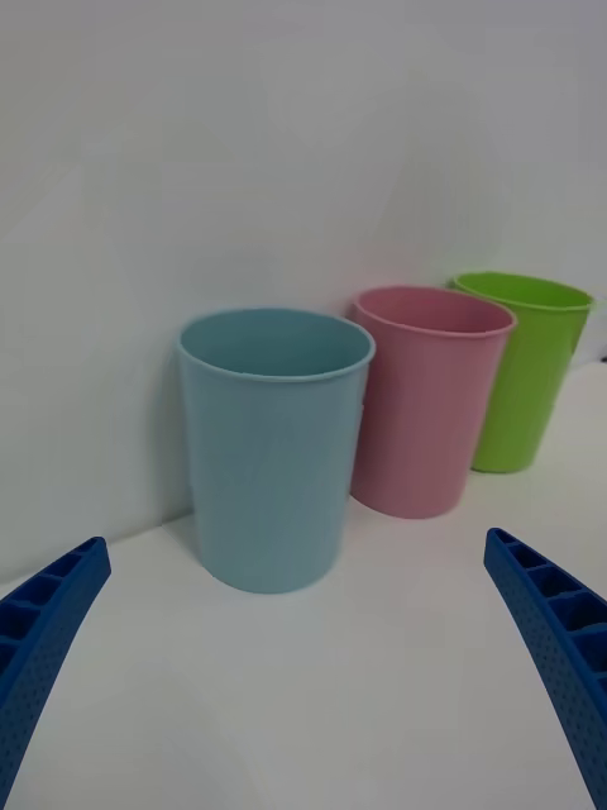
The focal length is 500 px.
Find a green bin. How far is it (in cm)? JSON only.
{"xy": [524, 368], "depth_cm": 56.7}
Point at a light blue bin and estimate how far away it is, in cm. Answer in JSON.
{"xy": [271, 449], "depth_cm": 37.9}
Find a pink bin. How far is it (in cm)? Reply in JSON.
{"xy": [424, 399], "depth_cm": 48.6}
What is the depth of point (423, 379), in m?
0.47
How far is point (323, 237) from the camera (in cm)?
50.4
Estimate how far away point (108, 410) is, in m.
0.45
